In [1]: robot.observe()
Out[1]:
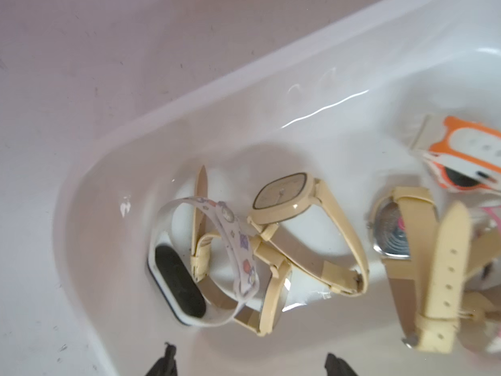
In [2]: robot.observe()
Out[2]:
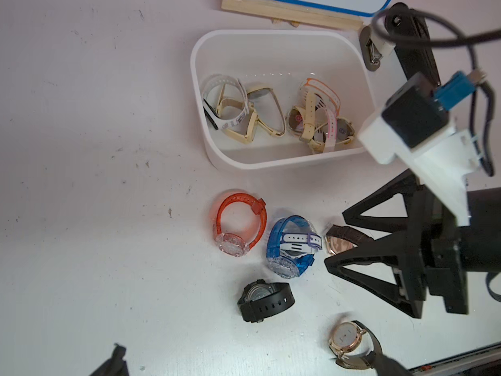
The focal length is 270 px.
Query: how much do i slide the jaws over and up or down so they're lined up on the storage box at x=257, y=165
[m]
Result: 0.011 right, 0.002 up
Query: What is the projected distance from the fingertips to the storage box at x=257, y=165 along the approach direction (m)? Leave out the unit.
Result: 0.244
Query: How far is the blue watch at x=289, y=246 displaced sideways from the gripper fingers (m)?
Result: 0.051 right
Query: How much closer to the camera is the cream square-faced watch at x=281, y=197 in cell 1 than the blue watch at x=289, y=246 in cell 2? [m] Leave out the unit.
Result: 0.200
